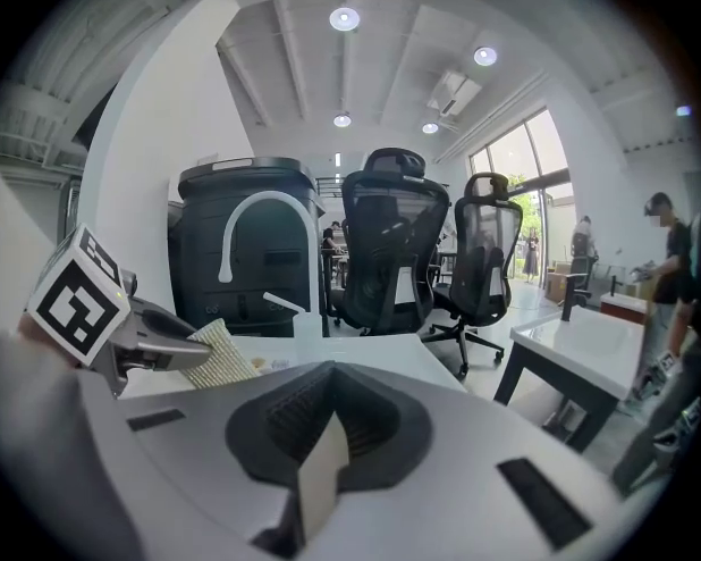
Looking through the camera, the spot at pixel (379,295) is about 74.5 cm away.
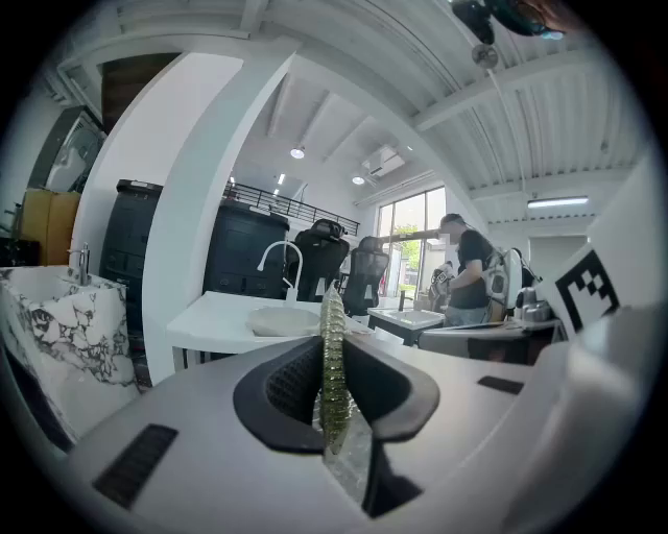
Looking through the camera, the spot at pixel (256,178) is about 478.7 cm away.
